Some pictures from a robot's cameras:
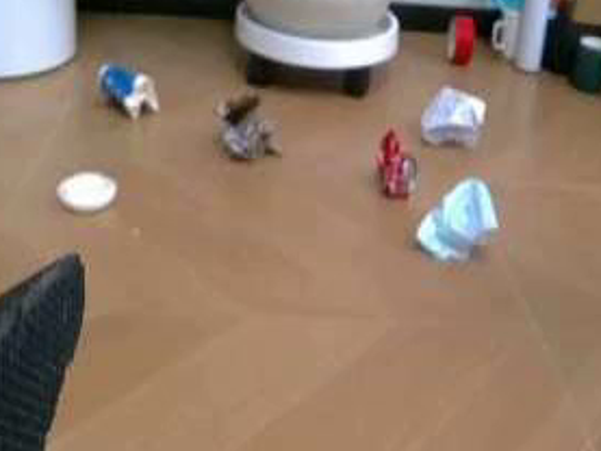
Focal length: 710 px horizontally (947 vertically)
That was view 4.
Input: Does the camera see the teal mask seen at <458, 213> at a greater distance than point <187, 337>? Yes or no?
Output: Yes
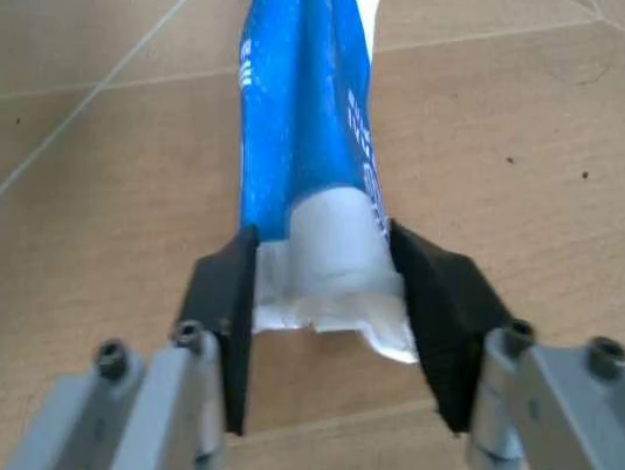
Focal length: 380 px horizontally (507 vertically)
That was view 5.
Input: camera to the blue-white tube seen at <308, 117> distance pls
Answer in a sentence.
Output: In camera coordinates, the blue-white tube seen at <308, 117> has a depth of 0.14 m.
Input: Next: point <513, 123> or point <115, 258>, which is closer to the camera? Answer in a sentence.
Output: Checking point <513, 123> against point <115, 258>, the one with less depth is point <115, 258>.
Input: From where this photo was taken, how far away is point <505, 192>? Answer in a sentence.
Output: The estimated depth of point <505, 192> from the camera is 0.19 m.
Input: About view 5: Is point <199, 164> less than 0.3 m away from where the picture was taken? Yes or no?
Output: Yes
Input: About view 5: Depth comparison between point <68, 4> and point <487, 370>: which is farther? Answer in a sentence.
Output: Between point <68, 4> and point <487, 370>, the greater distance from the camera belongs to point <68, 4>.
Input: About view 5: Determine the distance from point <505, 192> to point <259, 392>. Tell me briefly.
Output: distance from point <505, 192> to point <259, 392> is roughly 0.13 m
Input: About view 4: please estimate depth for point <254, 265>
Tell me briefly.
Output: Point <254, 265> has a depth from the camera of 1.07 m.
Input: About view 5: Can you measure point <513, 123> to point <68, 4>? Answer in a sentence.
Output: Point <68, 4> lies at a distance from point <513, 123> of about 0.26 m.
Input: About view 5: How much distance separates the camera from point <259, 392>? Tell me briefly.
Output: Point <259, 392> appears at a camera distance of 0.15 m.
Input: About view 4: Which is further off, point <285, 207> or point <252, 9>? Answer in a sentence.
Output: Between point <252, 9> and point <285, 207>, the one that lies farther from the camera is point <252, 9>.
